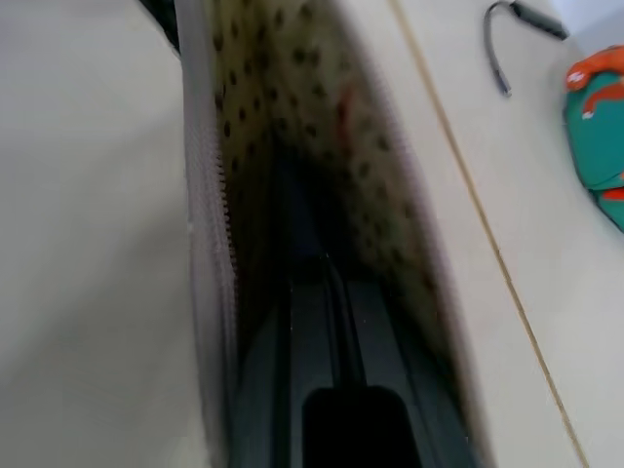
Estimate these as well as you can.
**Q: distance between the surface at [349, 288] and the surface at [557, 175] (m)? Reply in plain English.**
My estimate is 0.366m.

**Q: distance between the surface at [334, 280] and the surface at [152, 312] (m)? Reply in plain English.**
My estimate is 0.106m.

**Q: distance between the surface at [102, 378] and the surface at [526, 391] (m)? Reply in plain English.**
My estimate is 0.220m.

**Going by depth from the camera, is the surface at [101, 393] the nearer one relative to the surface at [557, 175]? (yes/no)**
yes

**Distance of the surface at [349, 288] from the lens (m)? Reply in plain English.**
Around 0.075m.

